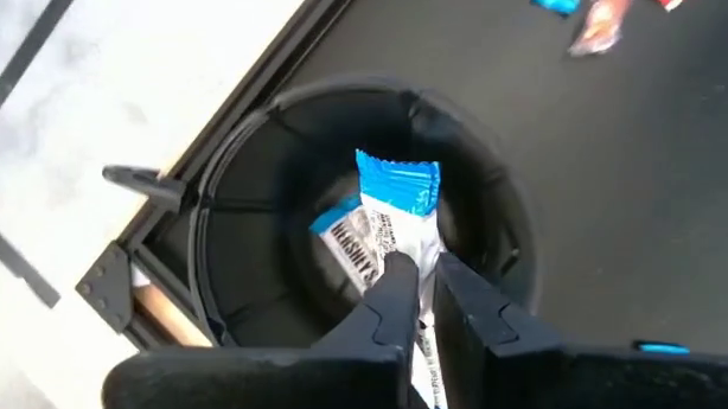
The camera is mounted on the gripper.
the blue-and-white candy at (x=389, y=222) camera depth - 4 in
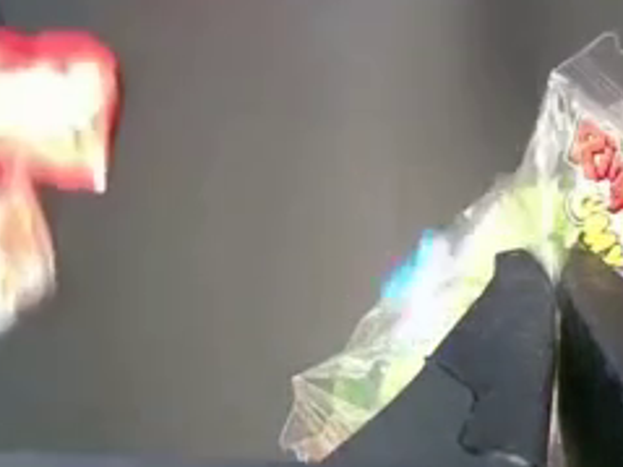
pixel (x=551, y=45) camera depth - 15 in
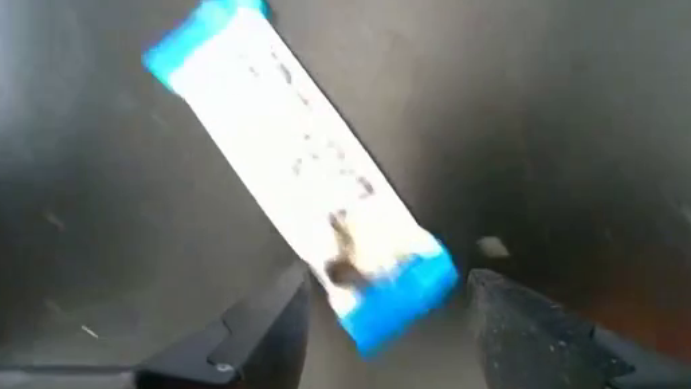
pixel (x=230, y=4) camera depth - 4 in
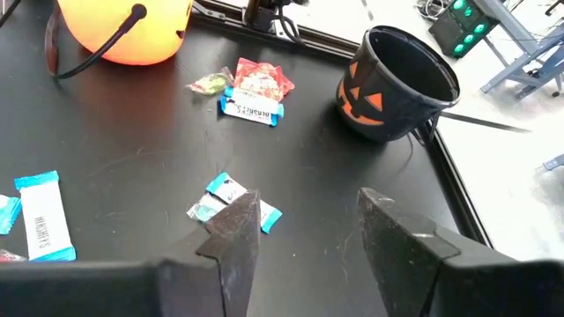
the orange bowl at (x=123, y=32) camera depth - 13 in
